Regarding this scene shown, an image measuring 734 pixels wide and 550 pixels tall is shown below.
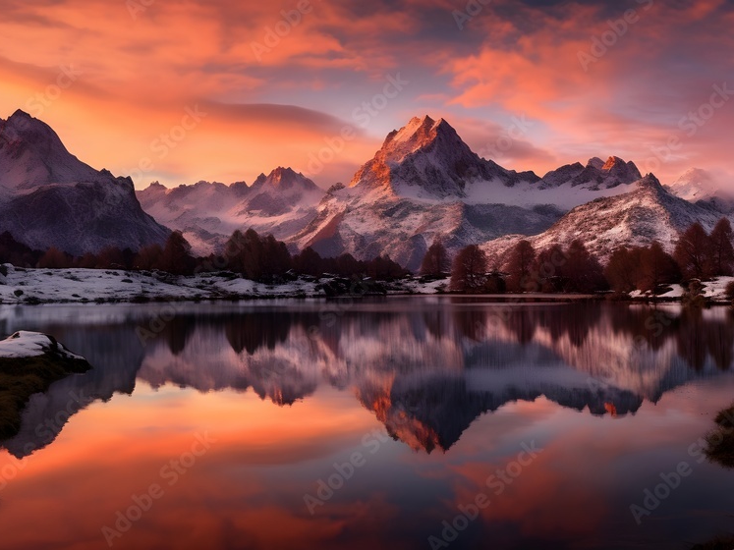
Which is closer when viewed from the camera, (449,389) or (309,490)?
(309,490)

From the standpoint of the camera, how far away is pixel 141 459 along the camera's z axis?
22.9m

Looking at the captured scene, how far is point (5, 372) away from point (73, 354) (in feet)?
31.3

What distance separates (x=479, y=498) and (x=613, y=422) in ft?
36.1

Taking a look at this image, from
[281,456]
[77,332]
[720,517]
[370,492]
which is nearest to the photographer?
[720,517]

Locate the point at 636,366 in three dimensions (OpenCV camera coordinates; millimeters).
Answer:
(17450, 5974, 40393)

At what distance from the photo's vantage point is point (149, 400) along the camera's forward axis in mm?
34139

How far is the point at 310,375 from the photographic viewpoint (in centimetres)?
4065

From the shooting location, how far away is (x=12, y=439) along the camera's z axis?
25.4 meters

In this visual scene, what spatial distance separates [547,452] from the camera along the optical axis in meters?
21.7

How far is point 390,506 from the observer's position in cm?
1708

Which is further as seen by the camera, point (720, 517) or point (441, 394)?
point (441, 394)

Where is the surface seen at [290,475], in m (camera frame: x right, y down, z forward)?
(-2.37, 6.29, 20.18)

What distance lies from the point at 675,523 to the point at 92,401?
28361 mm

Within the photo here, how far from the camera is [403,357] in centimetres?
4801

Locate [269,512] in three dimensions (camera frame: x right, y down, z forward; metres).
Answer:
(-2.53, 6.23, 16.96)

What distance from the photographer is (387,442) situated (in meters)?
23.9

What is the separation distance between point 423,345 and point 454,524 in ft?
132

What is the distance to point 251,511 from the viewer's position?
17056 mm

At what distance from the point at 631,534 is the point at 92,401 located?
2773 centimetres

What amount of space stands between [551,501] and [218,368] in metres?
31.8

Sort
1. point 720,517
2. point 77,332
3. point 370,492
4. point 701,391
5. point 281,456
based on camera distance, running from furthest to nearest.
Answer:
1. point 77,332
2. point 701,391
3. point 281,456
4. point 370,492
5. point 720,517

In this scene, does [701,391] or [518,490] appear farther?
[701,391]
